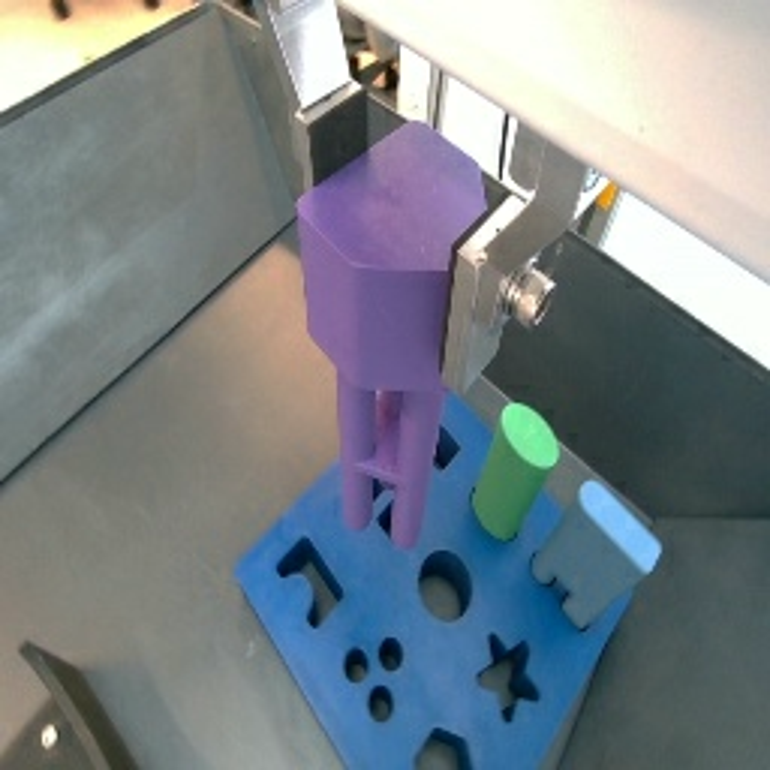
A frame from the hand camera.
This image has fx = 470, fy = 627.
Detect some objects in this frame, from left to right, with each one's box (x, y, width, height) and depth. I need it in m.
blue shape sorting board: [238, 397, 391, 373], 0.356 m
green cylinder: [472, 403, 87, 138], 0.313 m
blue-gray block: [532, 481, 130, 148], 0.301 m

